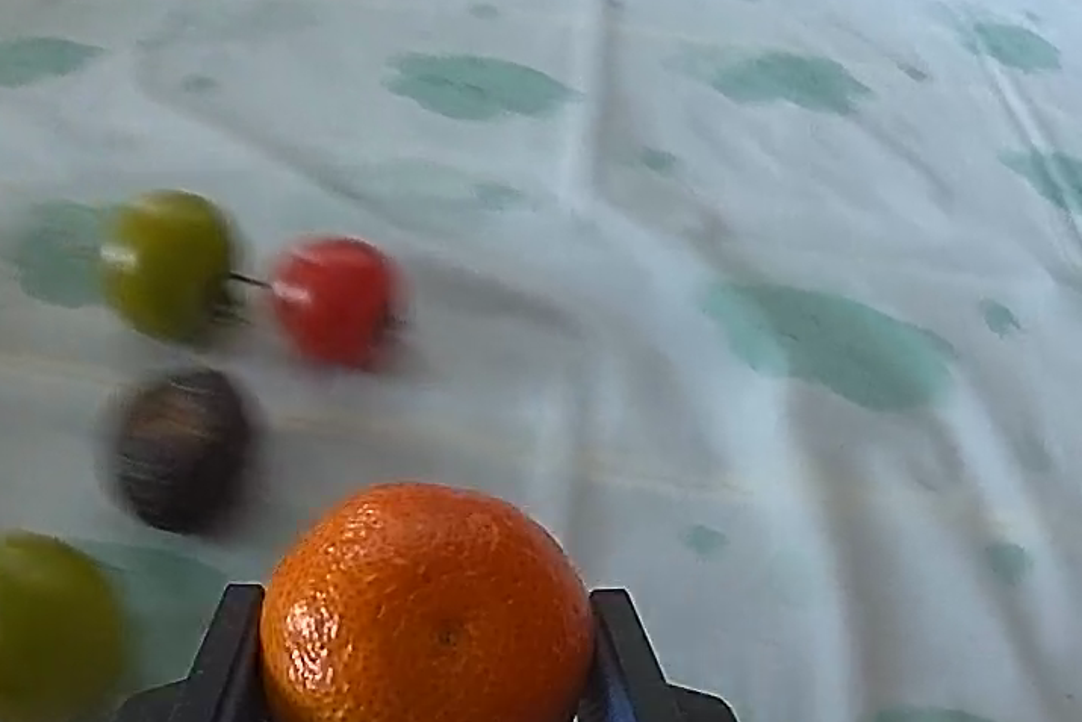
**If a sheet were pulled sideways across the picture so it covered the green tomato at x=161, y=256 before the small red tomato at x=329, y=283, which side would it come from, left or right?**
left

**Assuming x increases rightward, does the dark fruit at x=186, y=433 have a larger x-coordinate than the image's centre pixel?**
no

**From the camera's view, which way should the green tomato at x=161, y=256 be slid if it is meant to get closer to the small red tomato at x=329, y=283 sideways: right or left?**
right

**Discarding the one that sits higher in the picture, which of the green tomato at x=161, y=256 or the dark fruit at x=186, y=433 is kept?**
the dark fruit

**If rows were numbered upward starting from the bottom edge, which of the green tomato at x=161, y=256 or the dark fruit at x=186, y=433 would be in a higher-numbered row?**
the green tomato

